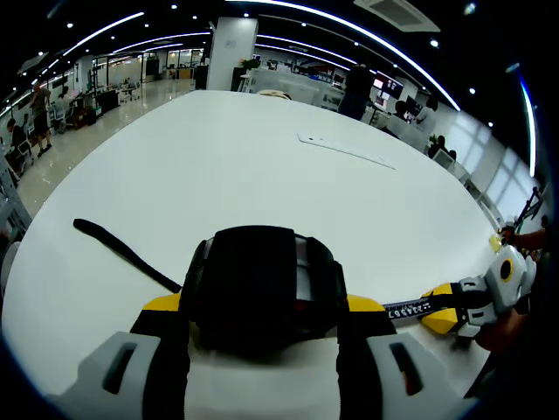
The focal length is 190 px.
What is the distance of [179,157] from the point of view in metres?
0.256

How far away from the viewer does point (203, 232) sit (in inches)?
6.70

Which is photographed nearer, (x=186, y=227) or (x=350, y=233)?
(x=186, y=227)

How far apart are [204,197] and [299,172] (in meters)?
0.152

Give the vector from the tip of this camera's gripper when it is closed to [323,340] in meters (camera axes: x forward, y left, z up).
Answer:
(0.002, -0.037, -0.043)

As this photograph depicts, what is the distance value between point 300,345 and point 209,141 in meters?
0.336

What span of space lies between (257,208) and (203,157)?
13.7 centimetres

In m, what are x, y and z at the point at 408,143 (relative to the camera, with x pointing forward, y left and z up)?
(1.333, -1.311, 0.680)

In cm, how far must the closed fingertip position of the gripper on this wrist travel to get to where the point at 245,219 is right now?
10.0

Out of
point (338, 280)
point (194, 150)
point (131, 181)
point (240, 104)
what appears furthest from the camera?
point (240, 104)

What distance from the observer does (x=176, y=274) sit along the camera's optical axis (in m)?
0.134

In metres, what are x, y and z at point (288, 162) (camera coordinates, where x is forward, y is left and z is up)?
(0.302, -0.026, 0.086)

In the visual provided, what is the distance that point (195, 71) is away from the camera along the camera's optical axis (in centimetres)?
369.6

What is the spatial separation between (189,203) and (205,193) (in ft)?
0.079

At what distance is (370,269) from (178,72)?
20.574 feet

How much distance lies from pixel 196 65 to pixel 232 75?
1299 millimetres

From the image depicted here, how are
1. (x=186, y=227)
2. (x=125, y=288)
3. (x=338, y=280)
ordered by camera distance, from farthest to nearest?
(x=186, y=227), (x=125, y=288), (x=338, y=280)

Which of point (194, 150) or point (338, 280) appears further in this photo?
point (194, 150)

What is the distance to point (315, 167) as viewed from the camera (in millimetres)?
311

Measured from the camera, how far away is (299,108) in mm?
695

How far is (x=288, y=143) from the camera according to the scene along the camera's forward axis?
0.367 m

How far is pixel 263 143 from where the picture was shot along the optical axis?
1.106 ft

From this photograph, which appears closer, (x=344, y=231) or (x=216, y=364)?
(x=216, y=364)

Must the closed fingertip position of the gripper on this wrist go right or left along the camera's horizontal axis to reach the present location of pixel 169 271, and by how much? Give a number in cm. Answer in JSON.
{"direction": "left", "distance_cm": 9.2}

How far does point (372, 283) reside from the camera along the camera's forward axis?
0.164 meters

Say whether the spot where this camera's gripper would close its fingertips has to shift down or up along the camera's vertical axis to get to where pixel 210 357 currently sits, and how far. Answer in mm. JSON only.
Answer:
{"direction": "down", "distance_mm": 42}

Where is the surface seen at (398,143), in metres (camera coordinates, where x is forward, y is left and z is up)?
(0.816, -0.718, 0.401)
